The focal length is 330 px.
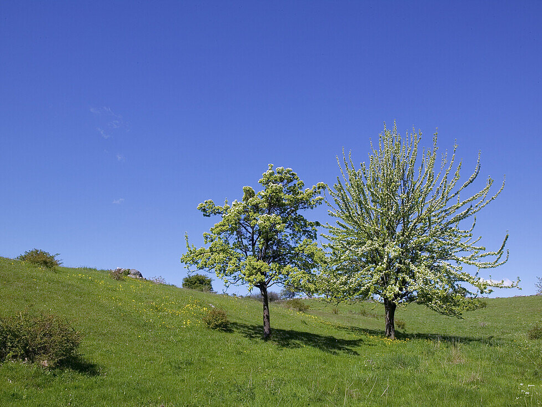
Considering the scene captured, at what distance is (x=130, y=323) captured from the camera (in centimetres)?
2395

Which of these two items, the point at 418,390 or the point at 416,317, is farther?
the point at 416,317

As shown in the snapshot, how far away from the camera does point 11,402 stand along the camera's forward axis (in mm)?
11958

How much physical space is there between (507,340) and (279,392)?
22306 millimetres

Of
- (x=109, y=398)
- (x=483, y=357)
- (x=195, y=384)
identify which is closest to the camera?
(x=109, y=398)

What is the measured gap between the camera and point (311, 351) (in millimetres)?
22986

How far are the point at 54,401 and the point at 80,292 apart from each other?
17.6 metres

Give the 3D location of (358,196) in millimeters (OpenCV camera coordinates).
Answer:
(8056, -619, 31013)

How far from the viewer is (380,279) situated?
2891 centimetres

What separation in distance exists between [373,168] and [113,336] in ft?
82.5

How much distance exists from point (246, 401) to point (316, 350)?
11.3 meters

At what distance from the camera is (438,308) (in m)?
28.3

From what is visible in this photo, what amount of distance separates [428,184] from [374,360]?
1637cm

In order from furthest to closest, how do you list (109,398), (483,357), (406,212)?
(406,212), (483,357), (109,398)

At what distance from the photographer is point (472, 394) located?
12.8 meters

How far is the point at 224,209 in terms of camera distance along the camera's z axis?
2906cm

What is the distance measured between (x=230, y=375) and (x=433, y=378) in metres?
9.82

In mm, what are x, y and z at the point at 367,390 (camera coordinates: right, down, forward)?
(4114, 7970, 14377)

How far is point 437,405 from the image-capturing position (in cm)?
1201

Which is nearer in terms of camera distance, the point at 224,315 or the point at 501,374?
the point at 501,374

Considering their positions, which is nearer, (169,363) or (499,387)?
(499,387)

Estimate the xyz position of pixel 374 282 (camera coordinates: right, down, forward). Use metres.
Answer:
(8.51, 6.52, 27.84)

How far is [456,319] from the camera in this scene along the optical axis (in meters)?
51.6
